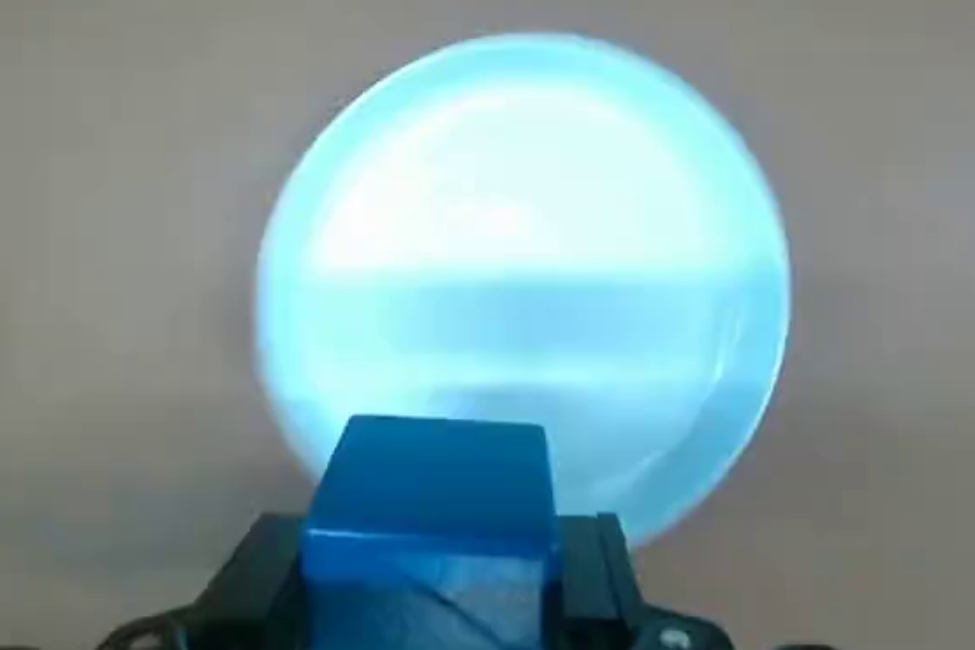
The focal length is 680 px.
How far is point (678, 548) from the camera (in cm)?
27.0
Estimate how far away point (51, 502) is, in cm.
25.4
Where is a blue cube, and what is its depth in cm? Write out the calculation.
Position in the image: (395, 620)
Opposite edges: (301, 552), (551, 578)
Size in the image = sqrt((551 - 301)^2 + (578 - 552)^2) = 251 px
Actual size: about 4.3 cm
Depth = focal length * actual size / size in the image = 680 * 4.3 / 251 = 11.6 cm
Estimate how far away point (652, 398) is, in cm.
26.0
